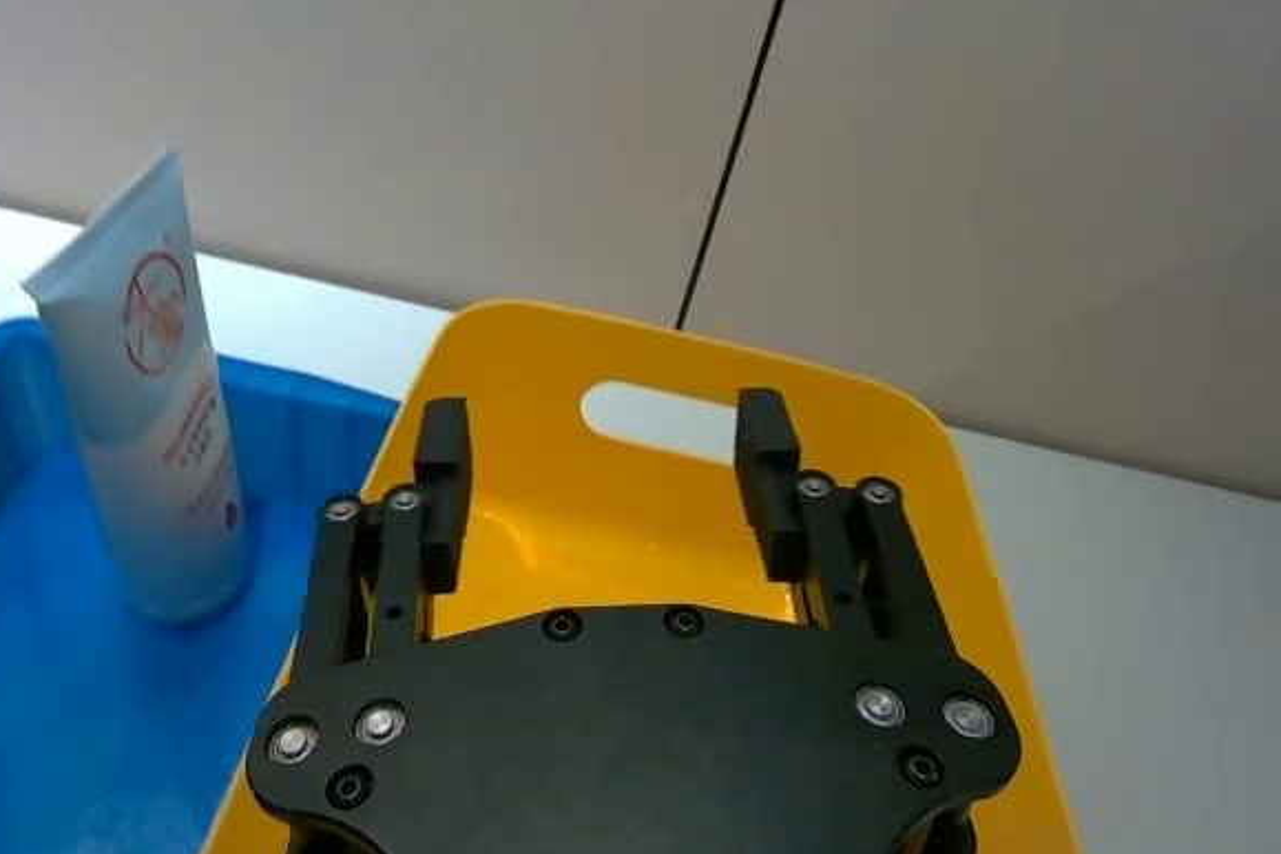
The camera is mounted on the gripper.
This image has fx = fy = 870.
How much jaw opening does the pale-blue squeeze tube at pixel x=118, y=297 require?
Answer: approx. 4.7 centimetres
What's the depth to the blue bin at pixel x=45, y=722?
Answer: approx. 28.8 centimetres
